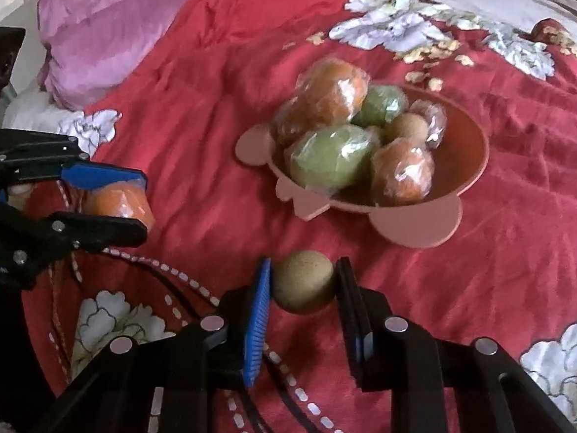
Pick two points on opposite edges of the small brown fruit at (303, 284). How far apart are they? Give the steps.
True span ≈ 2.5 cm
Opposite edges: (303, 250), (303, 314)
Apparent span = 314 - 250 = 64 px
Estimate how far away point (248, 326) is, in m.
0.08
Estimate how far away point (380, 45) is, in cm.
30.3
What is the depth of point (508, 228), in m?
0.13
